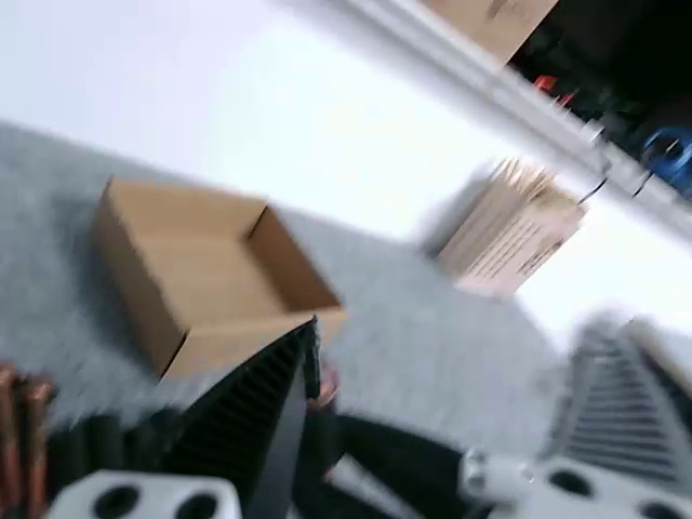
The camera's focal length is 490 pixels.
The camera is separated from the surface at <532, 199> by 64 centimeters.
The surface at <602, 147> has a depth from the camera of 69 centimeters.
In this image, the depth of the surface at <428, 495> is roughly 17 centimeters.
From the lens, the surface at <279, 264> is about 44 centimeters away.
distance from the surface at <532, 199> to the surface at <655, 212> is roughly 34 centimeters
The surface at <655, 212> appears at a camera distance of 83 centimeters.
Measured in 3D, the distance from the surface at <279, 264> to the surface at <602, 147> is 51 centimeters.
